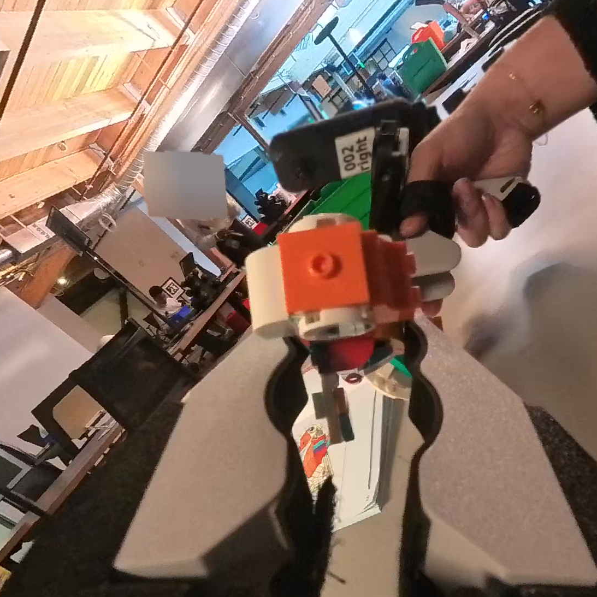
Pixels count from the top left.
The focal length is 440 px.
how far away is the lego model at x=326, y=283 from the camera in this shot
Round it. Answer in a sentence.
I'd estimate 8 cm.

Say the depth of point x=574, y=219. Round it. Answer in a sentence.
Its depth is about 30 cm.

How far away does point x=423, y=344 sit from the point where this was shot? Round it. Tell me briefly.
Roughly 11 cm.

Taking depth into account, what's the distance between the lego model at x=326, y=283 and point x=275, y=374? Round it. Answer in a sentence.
My estimate is 3 cm.

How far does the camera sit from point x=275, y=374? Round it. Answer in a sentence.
I'd estimate 10 cm.

